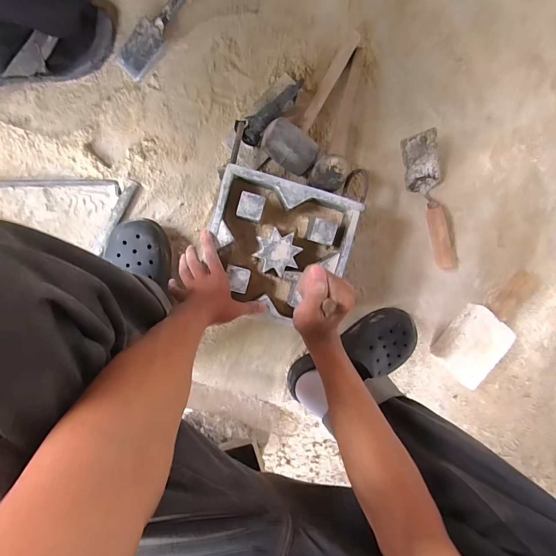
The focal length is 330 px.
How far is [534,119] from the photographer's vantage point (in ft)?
2.25

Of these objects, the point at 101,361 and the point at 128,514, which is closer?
the point at 128,514

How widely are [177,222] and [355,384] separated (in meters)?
0.44

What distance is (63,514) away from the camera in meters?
0.14

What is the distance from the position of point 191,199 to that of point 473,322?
60.3cm

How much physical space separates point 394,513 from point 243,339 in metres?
0.39

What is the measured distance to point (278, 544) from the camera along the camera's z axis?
32.8 cm

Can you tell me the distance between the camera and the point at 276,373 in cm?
67.2

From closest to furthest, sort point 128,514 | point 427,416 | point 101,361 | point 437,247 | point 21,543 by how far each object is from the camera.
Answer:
point 21,543
point 128,514
point 101,361
point 427,416
point 437,247

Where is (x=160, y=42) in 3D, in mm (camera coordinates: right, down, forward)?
(-208, -415, 572)

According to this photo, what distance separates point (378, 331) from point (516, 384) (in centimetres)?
40.7

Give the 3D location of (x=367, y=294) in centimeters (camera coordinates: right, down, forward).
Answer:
(18.8, 3.4, 68.1)

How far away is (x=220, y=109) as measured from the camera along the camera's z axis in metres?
0.62

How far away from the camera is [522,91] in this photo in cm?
68.8

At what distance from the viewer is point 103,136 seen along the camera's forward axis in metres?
0.60

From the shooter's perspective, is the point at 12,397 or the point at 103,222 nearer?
the point at 12,397

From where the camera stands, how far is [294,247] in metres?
0.53

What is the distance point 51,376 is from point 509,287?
0.77 metres

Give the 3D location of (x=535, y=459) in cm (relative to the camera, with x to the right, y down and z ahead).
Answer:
(62.7, 44.3, 79.3)

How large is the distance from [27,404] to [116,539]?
8.2 centimetres

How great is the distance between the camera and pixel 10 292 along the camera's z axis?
0.16m

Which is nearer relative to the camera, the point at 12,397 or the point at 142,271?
the point at 12,397

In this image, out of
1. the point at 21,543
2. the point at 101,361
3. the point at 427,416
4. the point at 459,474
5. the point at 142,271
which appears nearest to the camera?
the point at 21,543
